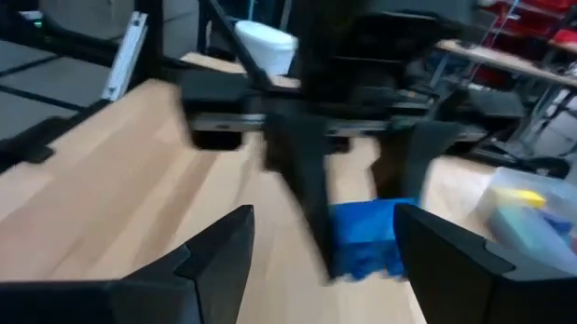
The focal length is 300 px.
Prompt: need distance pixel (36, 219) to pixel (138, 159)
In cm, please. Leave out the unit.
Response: 11.8

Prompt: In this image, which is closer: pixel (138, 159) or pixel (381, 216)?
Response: pixel (381, 216)

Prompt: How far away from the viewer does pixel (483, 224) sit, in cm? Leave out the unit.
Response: 41.9

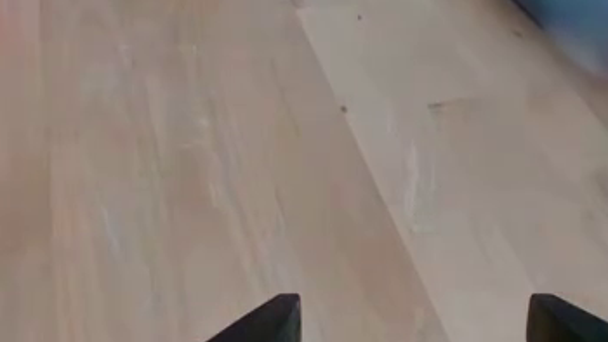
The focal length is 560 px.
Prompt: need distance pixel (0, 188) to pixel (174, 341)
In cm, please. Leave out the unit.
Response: 10.7

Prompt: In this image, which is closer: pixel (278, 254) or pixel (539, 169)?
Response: pixel (278, 254)

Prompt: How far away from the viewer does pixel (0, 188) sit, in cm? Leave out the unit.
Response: 25.4

